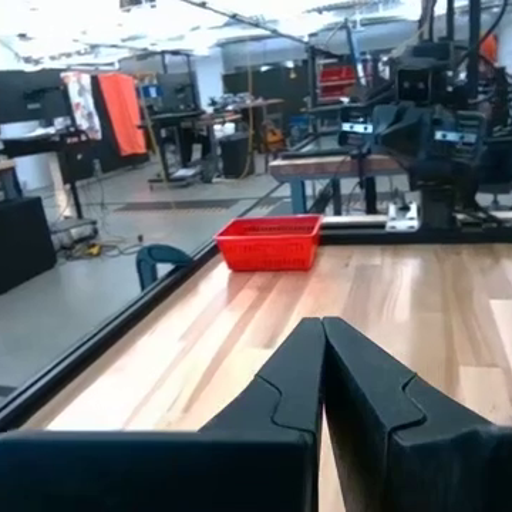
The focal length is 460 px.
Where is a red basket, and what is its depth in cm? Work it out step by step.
Pixel: (266, 243)
Edges: (218, 246), (317, 241)
Span in pixels = √((317 - 218)² + (246 - 241)²) = 99 px
Physical span ≈ 14.5 cm
Depth = focal length × physical span / span in pixels = 460 × 14.5 / 99 = 67.4 cm
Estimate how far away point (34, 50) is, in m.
4.570
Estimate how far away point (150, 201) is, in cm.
535.4
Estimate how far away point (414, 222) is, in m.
0.763
